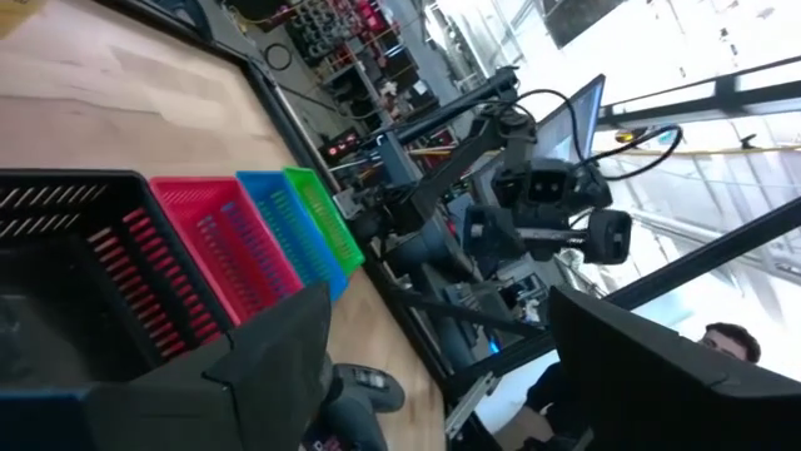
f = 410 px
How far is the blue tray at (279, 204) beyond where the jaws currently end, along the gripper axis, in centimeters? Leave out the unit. 35.4
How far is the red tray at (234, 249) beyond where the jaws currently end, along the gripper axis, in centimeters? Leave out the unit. 24.9
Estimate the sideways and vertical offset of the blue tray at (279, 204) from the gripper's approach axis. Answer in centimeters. left by 15.6; down by 7.8
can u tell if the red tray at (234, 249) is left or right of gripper left
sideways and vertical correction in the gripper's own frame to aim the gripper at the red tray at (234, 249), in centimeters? left by 16.8; down by 9.1
